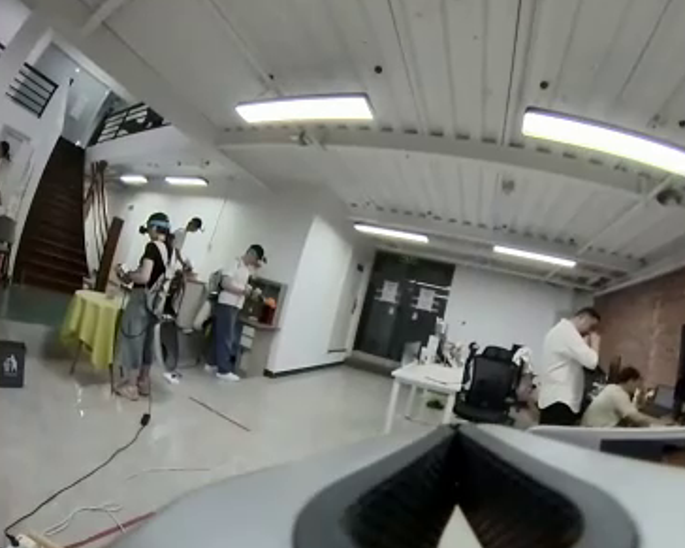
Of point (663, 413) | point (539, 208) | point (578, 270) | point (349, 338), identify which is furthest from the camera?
point (349, 338)

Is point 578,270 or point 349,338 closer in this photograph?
point 578,270

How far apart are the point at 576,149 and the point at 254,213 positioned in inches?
178.49

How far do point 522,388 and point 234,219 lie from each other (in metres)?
5.344

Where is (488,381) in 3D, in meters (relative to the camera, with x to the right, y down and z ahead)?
(1.577, 1.235, 2.759)

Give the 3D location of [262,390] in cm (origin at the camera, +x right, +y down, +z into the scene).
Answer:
(-102.3, 138.1, 345.0)

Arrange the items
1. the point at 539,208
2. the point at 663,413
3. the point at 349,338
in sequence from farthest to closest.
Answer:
the point at 349,338 → the point at 539,208 → the point at 663,413

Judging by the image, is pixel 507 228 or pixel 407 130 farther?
pixel 507 228

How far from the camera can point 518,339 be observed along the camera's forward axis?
410.6 centimetres

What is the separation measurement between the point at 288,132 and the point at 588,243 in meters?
4.165

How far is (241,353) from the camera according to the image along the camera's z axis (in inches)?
153.51

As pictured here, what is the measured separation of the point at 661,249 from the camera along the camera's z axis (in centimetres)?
220.8

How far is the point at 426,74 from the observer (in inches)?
69.38

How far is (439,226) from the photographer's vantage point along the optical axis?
4.260 m

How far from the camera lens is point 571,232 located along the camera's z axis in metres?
3.020

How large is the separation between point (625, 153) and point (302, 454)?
318.3 centimetres

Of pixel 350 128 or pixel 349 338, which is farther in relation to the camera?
pixel 349 338

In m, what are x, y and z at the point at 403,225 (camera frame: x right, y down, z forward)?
(0.958, -0.806, 4.533)

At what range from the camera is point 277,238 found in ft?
14.879

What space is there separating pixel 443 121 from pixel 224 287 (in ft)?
9.844

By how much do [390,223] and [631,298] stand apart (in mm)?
4163

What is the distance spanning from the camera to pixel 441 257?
4.833m

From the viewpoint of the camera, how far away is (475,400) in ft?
8.950
